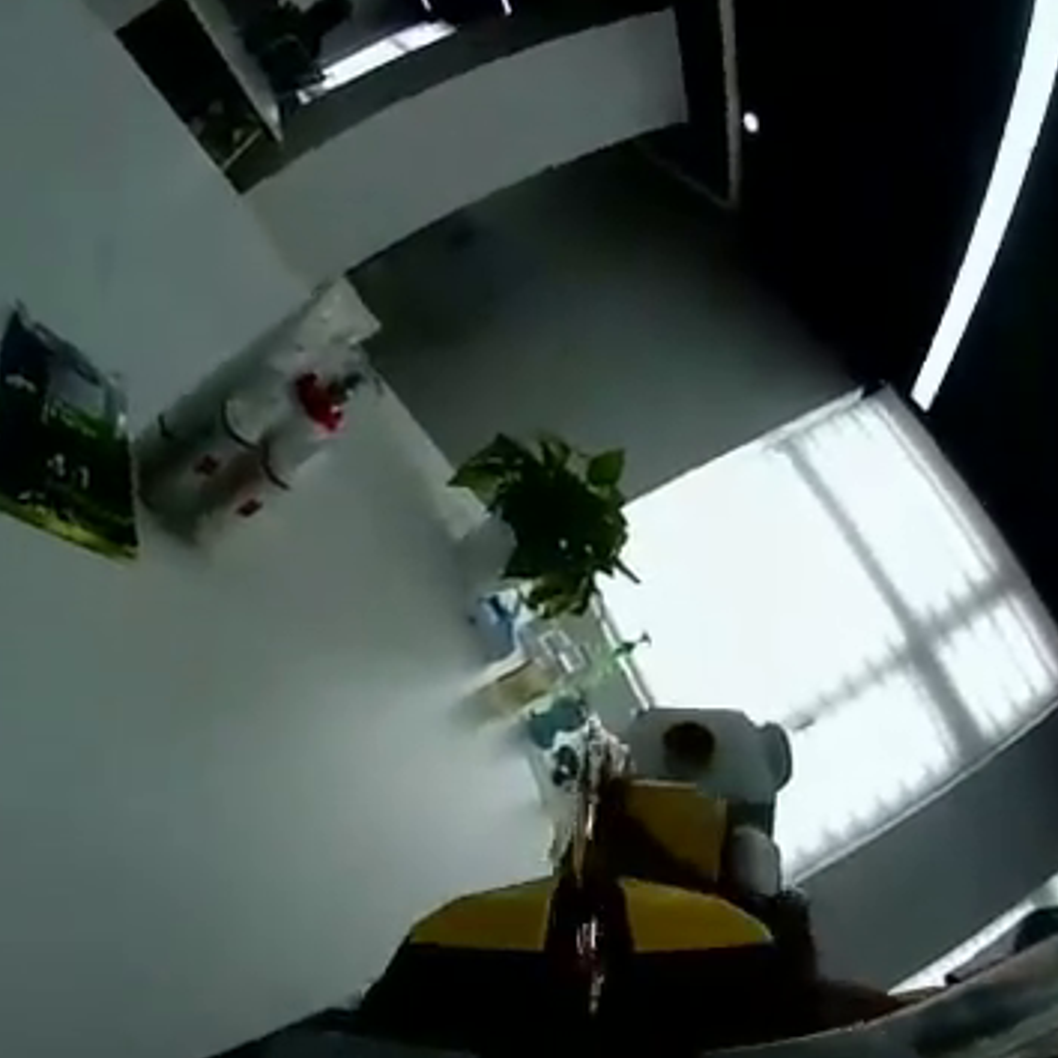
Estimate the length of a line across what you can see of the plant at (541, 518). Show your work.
True size ≈ 34.2 cm
Opposite edges: (536, 450), (548, 614)
Apparent size = √((548 − 536)² + (614 − 450)²) = 164 px
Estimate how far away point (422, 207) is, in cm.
249.2
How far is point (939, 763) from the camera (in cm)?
223.6
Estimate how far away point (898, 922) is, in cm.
206.1
